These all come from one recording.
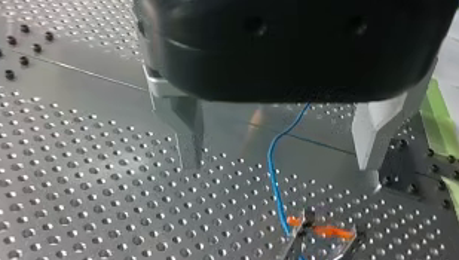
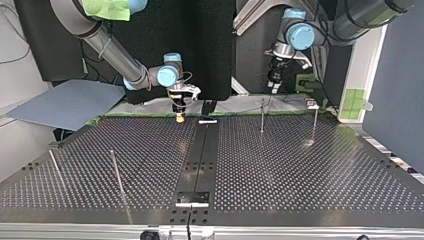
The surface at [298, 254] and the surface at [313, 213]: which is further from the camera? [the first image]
the surface at [313, 213]
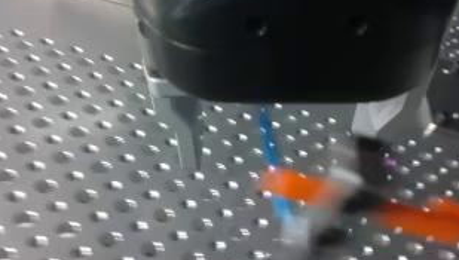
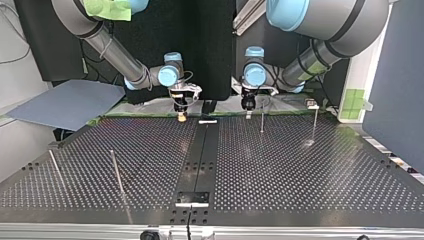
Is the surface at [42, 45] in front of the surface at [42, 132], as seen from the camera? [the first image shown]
no
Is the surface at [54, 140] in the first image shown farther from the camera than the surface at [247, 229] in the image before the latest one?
yes
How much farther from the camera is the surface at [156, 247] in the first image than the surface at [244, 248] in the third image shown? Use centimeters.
14.7 cm
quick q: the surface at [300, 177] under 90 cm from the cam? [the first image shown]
yes
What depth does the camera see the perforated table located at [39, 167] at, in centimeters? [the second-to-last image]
23.5 cm
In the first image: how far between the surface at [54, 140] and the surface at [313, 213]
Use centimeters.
26.0 cm
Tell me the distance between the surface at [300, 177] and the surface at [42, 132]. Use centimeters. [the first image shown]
26.2 cm
